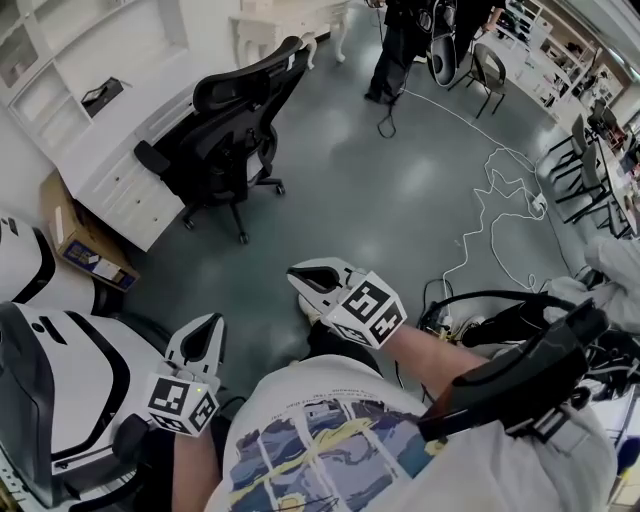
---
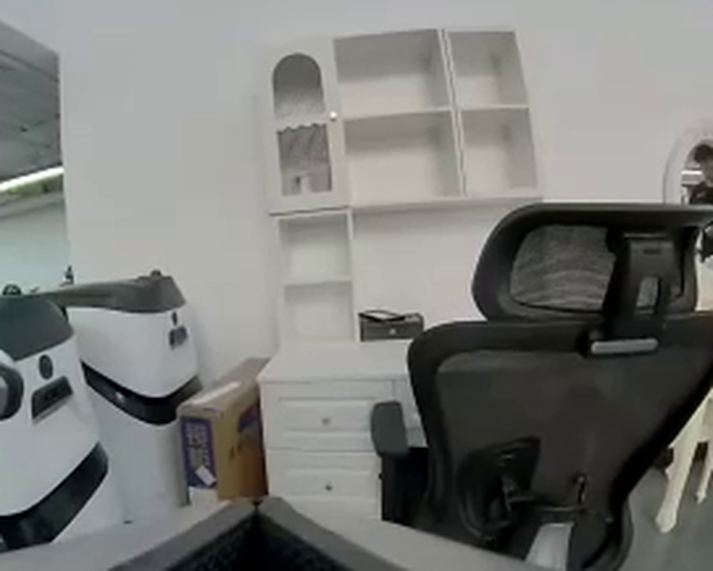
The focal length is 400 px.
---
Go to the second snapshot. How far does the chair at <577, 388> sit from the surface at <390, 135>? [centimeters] About 125 centimetres.
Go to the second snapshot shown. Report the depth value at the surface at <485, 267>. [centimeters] About 53 centimetres.
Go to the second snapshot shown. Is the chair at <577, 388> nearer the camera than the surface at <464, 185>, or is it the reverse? The chair at <577, 388>.
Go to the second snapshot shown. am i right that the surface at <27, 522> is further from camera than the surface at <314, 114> No.
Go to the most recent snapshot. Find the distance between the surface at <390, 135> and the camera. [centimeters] About 156 centimetres.
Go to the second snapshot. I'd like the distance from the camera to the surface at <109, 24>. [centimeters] About 156 centimetres.
